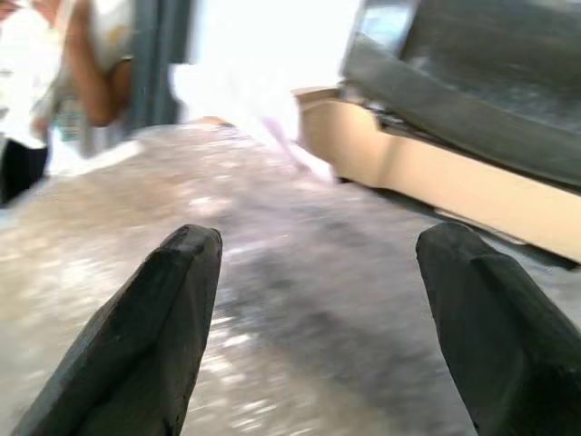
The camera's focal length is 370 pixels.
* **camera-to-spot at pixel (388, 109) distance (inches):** 17.1
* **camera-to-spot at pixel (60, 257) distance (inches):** 5.7
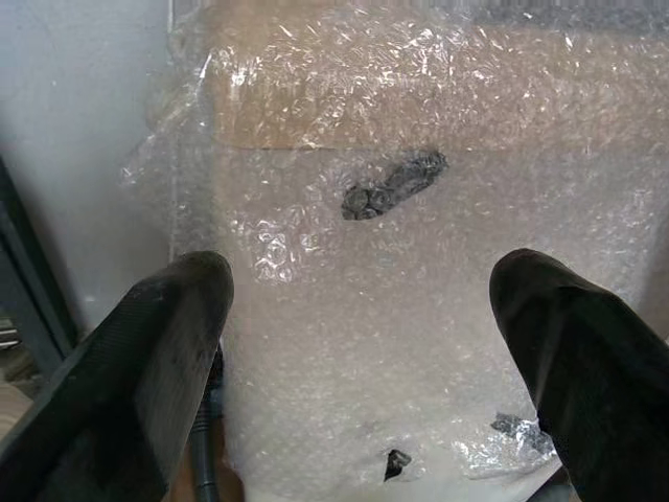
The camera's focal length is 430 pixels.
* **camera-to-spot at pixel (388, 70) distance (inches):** 7.3
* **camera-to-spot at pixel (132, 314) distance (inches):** 2.6
